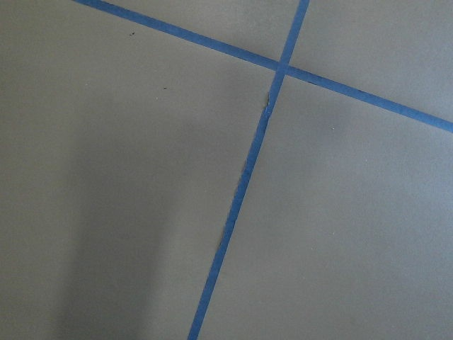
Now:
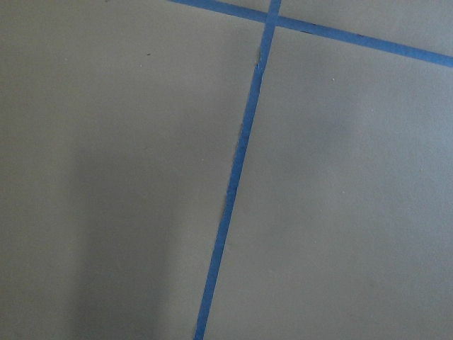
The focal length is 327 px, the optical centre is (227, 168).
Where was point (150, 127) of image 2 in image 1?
[159, 156]
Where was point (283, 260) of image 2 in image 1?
[272, 292]
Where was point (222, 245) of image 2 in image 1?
[216, 273]
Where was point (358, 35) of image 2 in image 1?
[359, 90]
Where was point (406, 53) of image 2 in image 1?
[401, 111]
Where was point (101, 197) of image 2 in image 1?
[105, 217]
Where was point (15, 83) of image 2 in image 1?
[35, 102]
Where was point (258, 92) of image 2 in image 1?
[263, 133]
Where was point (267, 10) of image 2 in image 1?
[278, 60]
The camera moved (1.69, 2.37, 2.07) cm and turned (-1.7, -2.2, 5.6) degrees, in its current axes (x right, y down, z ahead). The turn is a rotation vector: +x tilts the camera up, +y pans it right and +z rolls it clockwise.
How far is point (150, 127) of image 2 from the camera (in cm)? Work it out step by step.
Same point in image 1: (159, 156)
Lens distortion: small
Without the rotation = (159, 156) rotated by (1.7, 2.2, -5.6) degrees = (171, 152)
Shift in y = 152 - 127 = 25 px
Pixels from centre = 152 - 168 = -16 px
Depth = (focal length × move down - pixels from centre × move ahead) / shift = (327 × 2.37 - (-16) × 2.07) / 25 = (774.99 - (-33.12)) / 25 = 808.11 / 25 = 32.3 cm
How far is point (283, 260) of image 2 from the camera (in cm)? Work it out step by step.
Same point in image 1: (272, 292)
Lens distortion: small
Without the rotation = (272, 292) rotated by (1.7, 2.2, -5.6) degrees = (296, 276)
Shift in y = 276 - 260 = 16 px
Pixels from centre = 276 - 168 = 108 px
Depth = (focal length × move down - pixels from centre × move ahead) / shift = (327 × 2.37 - 108 × 2.07) / 16 = (774.99 - 223.56) / 16 = 551.43 / 16 = 34.5 cm
